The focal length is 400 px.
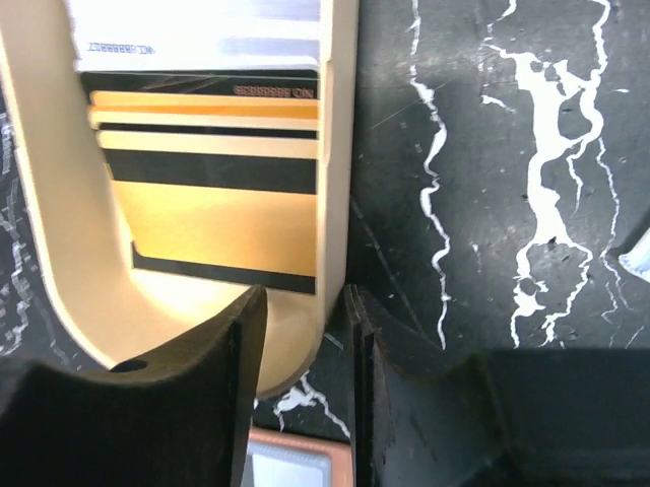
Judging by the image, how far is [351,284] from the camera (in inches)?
5.81

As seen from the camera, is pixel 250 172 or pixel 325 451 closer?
pixel 250 172

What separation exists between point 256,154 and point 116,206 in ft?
0.216

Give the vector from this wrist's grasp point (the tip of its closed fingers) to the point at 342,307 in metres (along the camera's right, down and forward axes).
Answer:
(0.015, 0.008, 0.016)

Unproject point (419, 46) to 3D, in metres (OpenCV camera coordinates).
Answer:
(0.030, -0.065, 0.128)

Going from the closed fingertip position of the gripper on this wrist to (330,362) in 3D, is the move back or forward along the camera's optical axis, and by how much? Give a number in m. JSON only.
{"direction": "forward", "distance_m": 0.026}

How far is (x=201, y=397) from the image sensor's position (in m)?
0.067

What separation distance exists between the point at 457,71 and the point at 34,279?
21.8cm

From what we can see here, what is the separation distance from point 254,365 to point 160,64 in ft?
0.349

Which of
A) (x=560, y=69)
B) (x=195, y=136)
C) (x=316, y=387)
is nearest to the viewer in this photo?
(x=560, y=69)

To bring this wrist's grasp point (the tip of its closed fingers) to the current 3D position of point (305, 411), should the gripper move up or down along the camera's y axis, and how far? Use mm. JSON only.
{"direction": "down", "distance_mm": 60}

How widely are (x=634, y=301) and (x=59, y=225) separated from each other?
0.202m

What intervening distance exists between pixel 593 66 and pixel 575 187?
0.037 metres

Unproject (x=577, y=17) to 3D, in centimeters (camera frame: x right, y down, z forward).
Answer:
(7.4, -6.7, 11.6)

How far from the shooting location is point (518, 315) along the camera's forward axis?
14.9 centimetres

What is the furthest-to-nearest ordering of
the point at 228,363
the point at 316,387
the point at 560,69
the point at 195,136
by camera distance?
the point at 316,387 > the point at 195,136 > the point at 560,69 > the point at 228,363

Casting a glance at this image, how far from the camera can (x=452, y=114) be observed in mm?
132

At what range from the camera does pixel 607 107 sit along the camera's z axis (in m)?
0.121

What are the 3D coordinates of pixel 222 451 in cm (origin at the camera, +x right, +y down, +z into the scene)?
(-2.1, 4.2, 8.2)

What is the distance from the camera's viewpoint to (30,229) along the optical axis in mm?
191

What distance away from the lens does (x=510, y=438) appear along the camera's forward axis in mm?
36

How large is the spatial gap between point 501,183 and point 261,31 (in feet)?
0.309

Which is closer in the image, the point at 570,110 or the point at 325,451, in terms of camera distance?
the point at 570,110

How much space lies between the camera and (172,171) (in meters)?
0.149

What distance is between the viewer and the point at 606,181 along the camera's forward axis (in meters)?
0.127

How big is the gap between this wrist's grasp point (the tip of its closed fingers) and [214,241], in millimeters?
42
